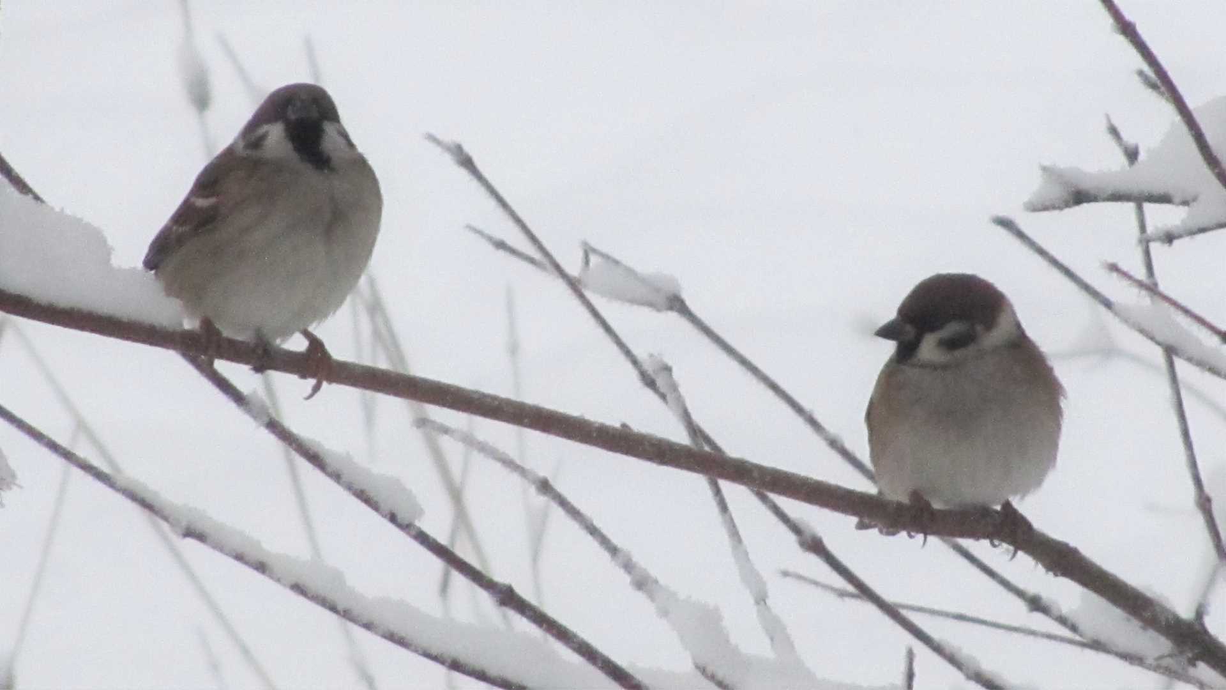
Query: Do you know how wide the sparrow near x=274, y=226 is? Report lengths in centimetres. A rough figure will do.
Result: 7cm
